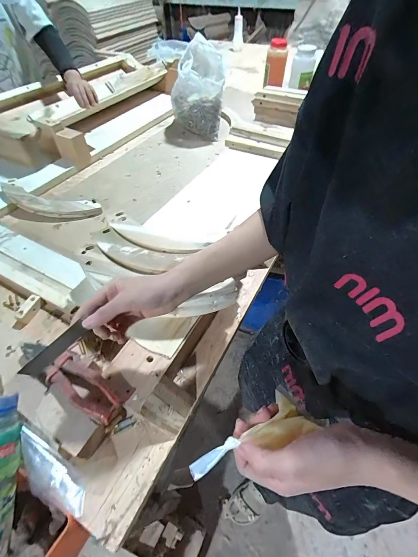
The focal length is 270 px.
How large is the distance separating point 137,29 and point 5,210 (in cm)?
202.6

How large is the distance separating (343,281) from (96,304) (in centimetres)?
26.7

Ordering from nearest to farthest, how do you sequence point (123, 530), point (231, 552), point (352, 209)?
point (352, 209) < point (123, 530) < point (231, 552)

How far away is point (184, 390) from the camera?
1.350 feet

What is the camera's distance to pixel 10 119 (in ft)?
3.164

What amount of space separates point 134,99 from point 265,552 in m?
1.735

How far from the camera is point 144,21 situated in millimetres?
1969

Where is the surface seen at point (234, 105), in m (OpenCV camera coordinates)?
(0.114, -0.769, 1.185)

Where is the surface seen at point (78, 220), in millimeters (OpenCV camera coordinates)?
(-338, -151, 691)

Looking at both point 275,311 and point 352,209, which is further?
point 275,311

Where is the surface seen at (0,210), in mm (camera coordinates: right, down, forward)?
(-546, -178, 699)

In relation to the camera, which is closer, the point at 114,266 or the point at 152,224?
the point at 114,266

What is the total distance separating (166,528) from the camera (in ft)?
2.212

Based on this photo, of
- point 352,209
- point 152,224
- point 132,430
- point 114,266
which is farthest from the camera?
point 152,224

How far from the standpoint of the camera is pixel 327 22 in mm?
1994

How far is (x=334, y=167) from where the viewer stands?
208mm

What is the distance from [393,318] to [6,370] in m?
0.505

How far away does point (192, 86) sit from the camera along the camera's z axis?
85.8 cm

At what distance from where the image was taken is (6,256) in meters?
0.576

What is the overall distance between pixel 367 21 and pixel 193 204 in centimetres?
51.1

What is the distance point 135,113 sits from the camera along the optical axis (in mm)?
1125

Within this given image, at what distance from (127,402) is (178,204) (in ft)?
1.503

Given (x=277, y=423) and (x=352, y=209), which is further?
(x=277, y=423)
